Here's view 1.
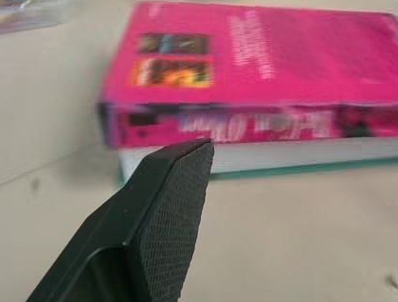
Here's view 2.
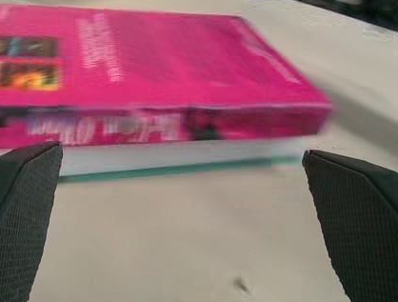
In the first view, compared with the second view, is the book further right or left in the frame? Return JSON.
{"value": "right"}

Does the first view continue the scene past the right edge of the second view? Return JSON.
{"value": "no"}

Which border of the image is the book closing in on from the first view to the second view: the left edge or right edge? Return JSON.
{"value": "left edge"}

